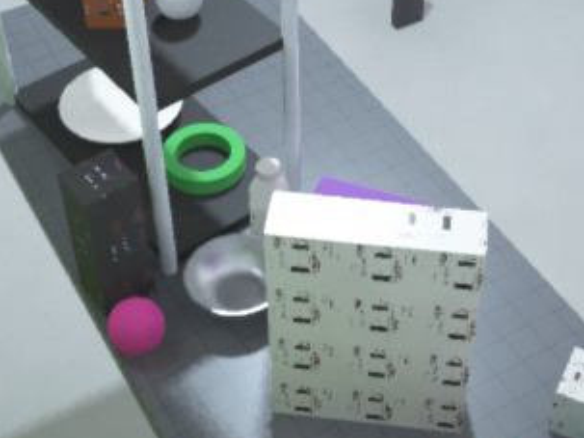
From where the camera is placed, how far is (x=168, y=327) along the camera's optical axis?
4.709 feet

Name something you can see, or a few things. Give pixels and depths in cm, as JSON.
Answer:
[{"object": "ball", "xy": [135, 327], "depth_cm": 136.3}, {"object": "box", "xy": [106, 230], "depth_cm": 134.5}, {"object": "bowl", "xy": [228, 276], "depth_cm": 148.0}]

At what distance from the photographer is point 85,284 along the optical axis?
1.456 metres

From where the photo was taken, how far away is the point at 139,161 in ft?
5.267

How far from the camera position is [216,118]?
166.1 centimetres

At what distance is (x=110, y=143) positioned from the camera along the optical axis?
5.347 ft

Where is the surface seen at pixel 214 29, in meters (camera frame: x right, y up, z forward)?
(-0.092, 0.225, 1.382)

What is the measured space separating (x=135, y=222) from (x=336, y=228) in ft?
1.072

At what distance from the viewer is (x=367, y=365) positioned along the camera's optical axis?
1258mm

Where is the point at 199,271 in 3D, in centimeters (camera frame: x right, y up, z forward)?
(-11.5, -6.4, 146.7)

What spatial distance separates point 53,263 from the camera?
2.698 meters

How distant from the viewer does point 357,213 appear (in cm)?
114.2
